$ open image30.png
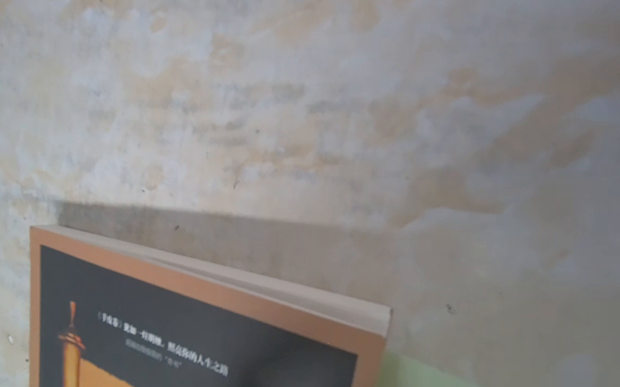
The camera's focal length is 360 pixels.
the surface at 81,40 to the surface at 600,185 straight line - 179 millimetres
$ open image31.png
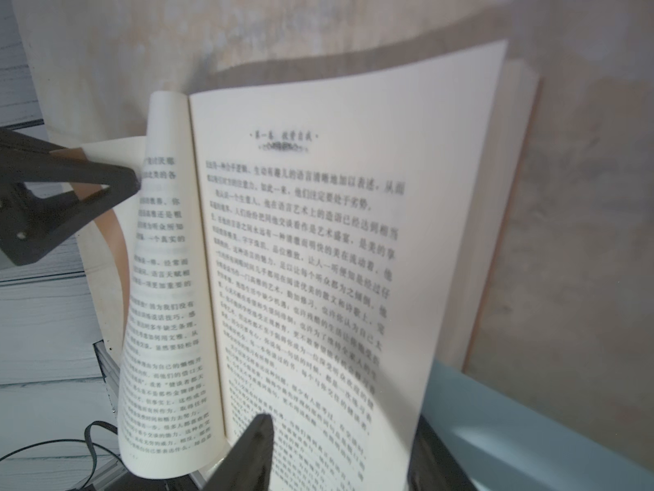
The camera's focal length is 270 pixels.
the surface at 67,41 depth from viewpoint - 266 millimetres
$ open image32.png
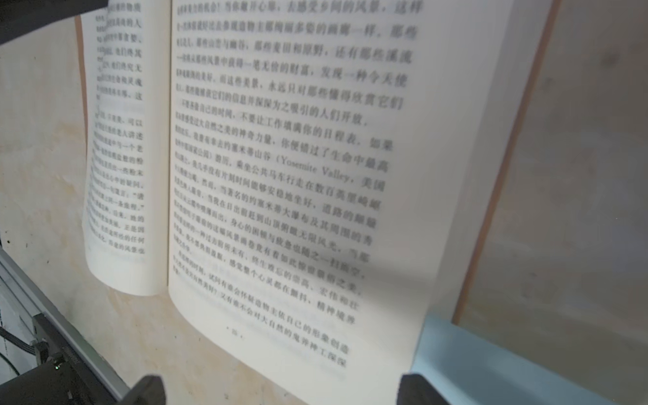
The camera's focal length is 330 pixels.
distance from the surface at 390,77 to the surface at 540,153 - 43 millimetres
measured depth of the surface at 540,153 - 95 millimetres
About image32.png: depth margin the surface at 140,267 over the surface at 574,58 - 86 millimetres
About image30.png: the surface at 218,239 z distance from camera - 129 millimetres
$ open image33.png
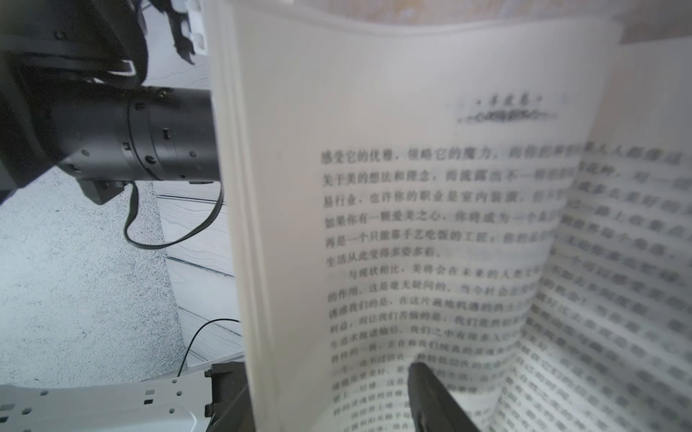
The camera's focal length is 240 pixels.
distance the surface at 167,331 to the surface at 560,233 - 740 millimetres
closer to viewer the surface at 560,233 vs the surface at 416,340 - The surface at 560,233
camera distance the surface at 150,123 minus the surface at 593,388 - 55 millimetres
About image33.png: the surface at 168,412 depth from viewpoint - 280 millimetres
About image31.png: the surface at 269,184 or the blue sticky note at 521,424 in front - The blue sticky note at 521,424
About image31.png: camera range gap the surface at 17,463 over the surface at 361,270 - 382 millimetres
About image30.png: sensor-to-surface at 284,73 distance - 125 millimetres
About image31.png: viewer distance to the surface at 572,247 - 66 millimetres
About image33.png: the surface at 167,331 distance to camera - 581 millimetres
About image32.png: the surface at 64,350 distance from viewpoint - 315 millimetres
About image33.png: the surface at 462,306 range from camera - 98 millimetres
